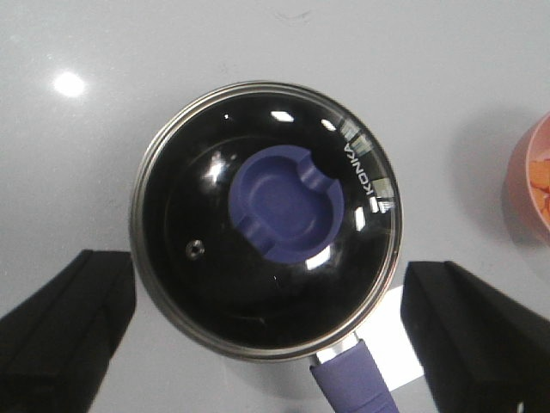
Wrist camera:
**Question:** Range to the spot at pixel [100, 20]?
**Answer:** 36.6 centimeters.

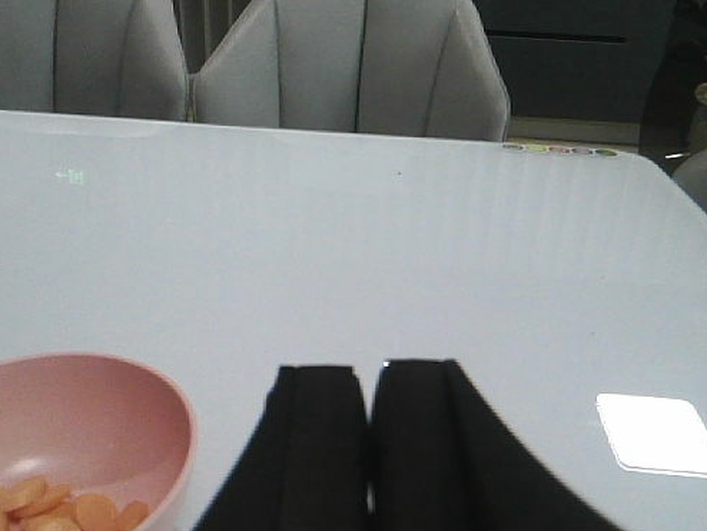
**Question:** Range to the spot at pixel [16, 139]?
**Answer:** 78.7 centimeters.

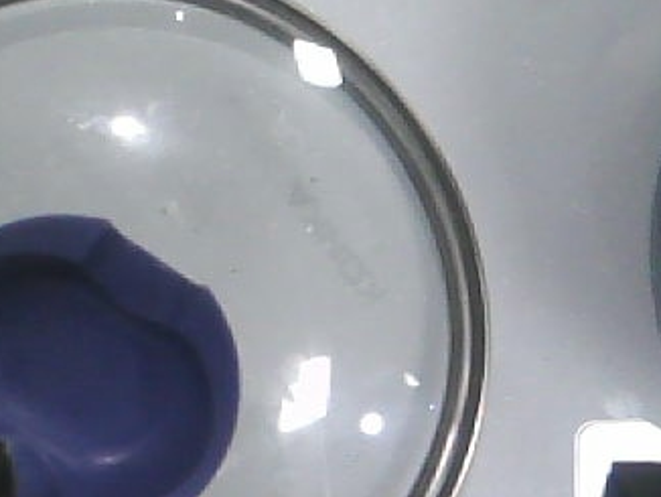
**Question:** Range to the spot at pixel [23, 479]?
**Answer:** 17.8 centimeters.

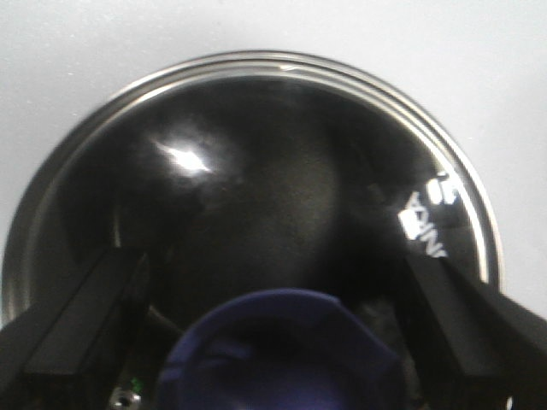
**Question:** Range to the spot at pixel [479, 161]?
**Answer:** 24.2 centimeters.

